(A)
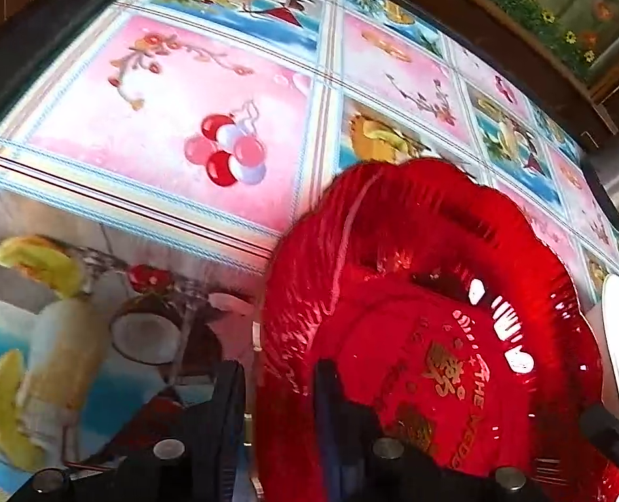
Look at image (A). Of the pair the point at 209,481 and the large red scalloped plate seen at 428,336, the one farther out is the large red scalloped plate seen at 428,336.
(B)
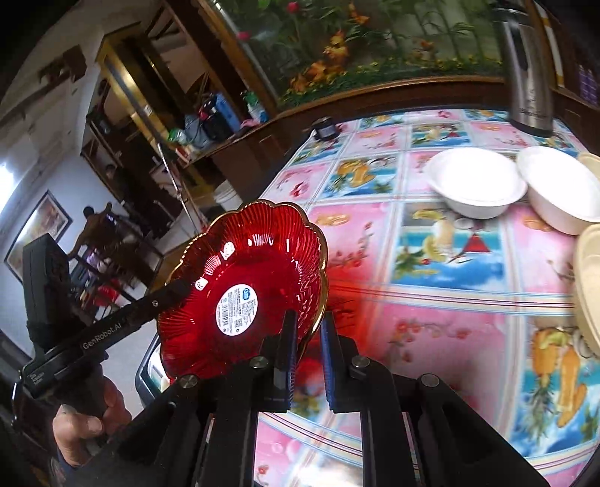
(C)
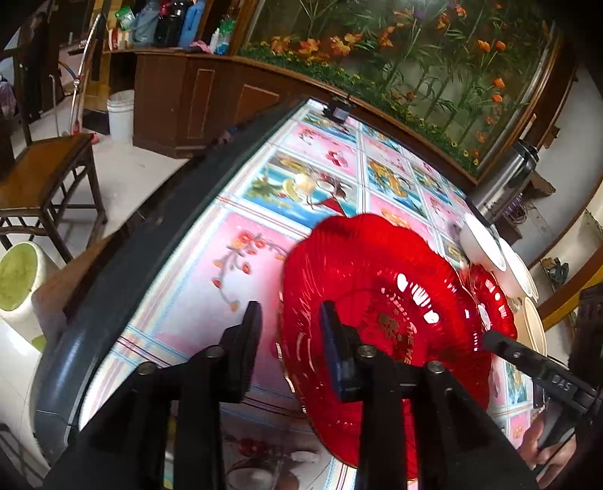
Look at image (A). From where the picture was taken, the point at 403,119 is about 0.275 m away.
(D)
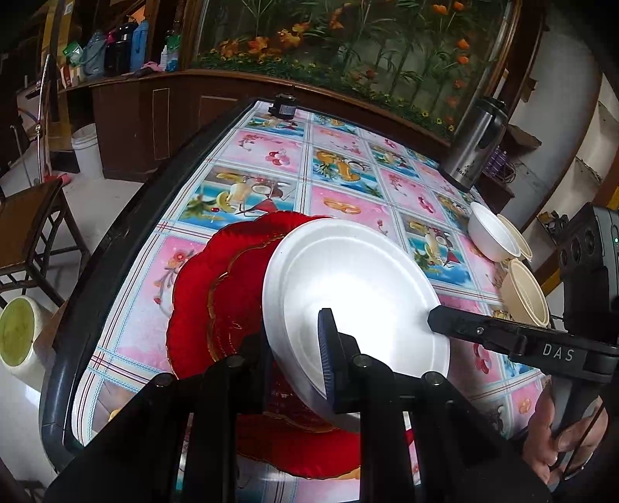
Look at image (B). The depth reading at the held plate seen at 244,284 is 0.198 m.
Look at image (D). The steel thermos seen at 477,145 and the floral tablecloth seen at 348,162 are 0.419 m apart.
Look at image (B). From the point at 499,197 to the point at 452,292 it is 0.164 m.
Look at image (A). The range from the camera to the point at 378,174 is 0.158 m.
